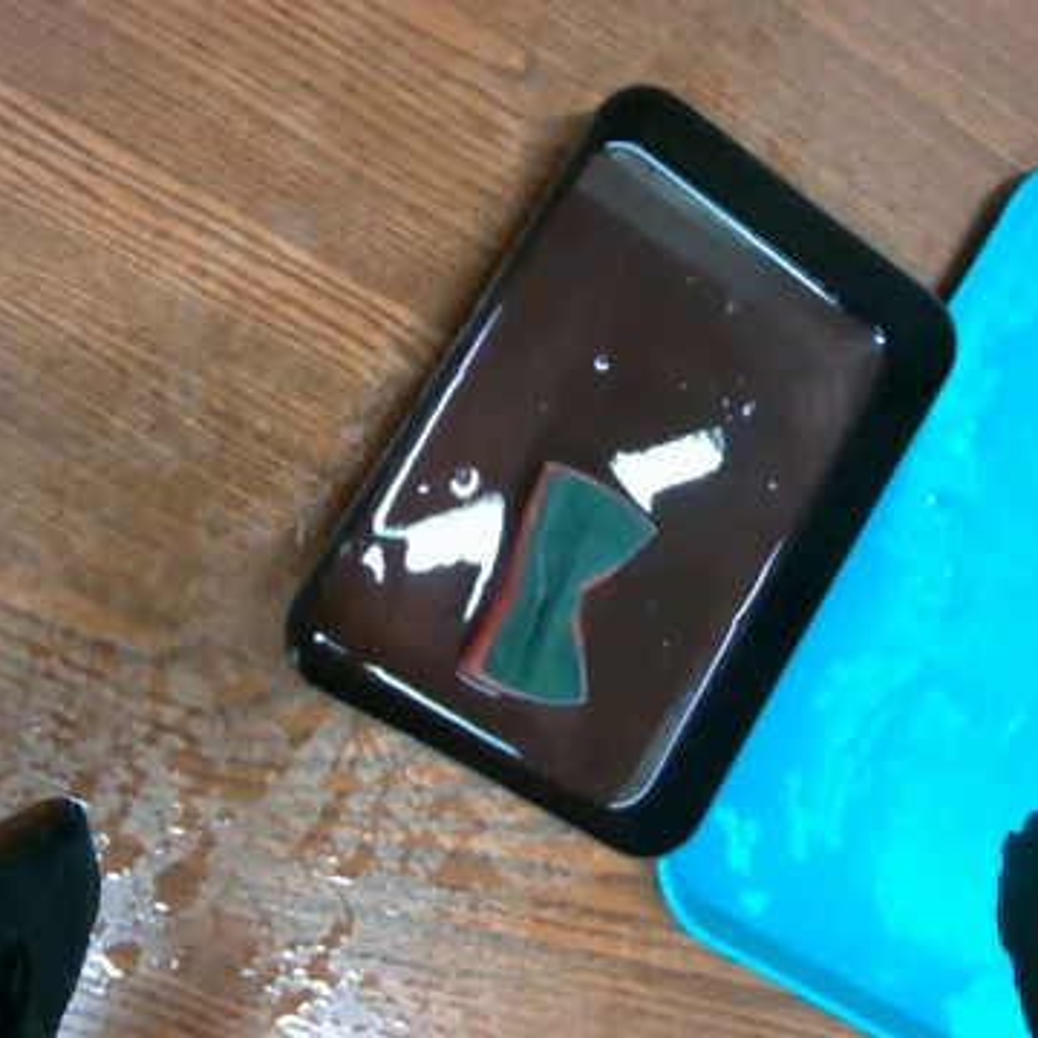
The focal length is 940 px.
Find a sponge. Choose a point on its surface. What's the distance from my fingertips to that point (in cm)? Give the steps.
Where the fingertips would meet: at (542, 852), depth ≈ 9.5 cm
Sponge: at (583, 531), depth ≈ 40.5 cm
Forward = object depth - fingertip depth = 40.5 - 9.5 = 31.0 cm
Right of the fingertips ≈ 1.5 cm
Down from the fingertips ≈ -2.9 cm
Total distance = √(forward² + right² + down²) = √(31.0² + 1.5² + (-2.9)²) = 31.2 cm
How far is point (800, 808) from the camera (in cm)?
43.4
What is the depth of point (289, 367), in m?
0.376
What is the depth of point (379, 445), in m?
0.385
